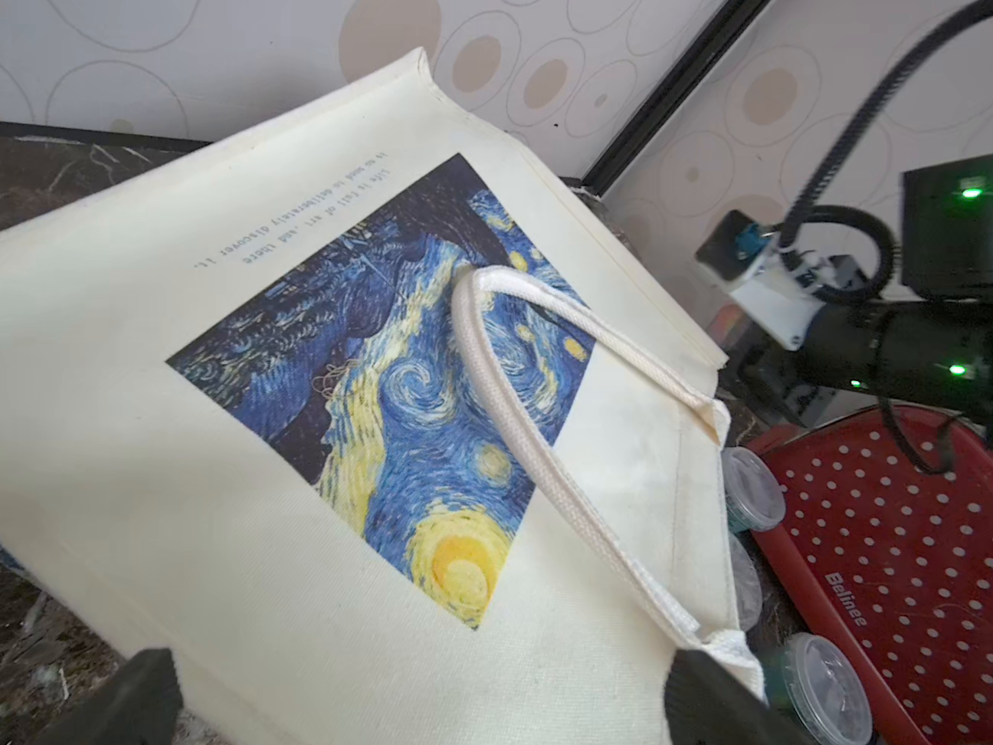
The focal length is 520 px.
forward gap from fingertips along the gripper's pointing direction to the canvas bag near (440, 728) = 34 mm
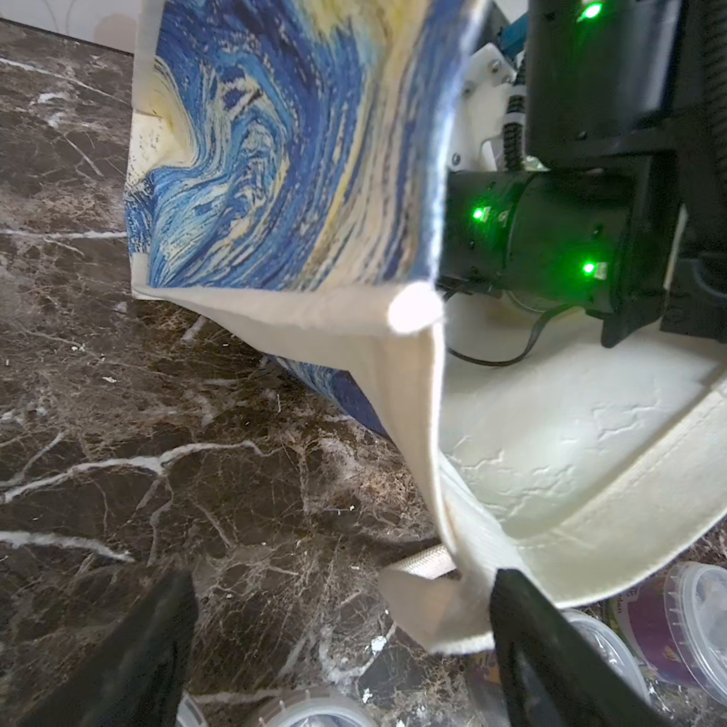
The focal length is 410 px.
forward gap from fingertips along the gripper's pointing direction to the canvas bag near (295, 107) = 67 mm
